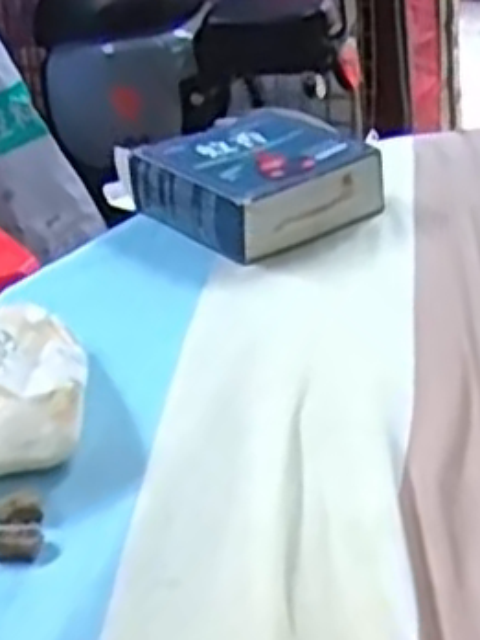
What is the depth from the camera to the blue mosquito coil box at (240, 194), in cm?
87.9
